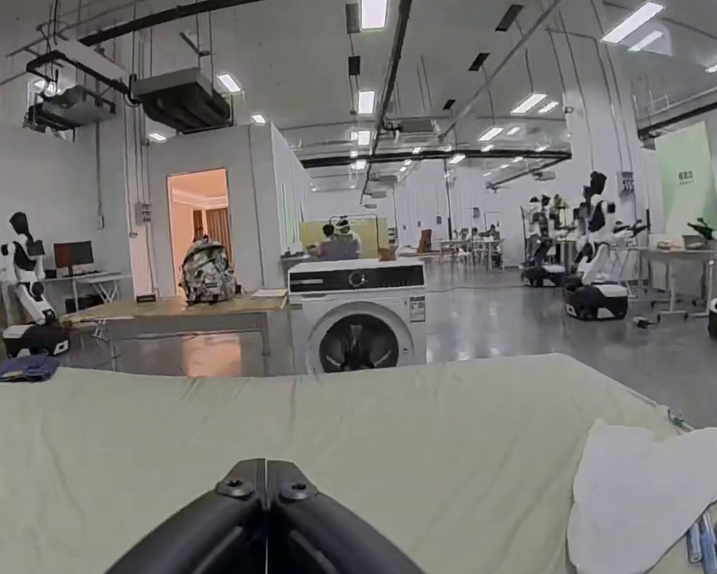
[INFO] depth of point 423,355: 176 centimeters
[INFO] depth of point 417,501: 56 centimeters
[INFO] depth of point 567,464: 61 centimeters
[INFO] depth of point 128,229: 571 centimeters
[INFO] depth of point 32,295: 312 centimeters
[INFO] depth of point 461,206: 837 centimeters
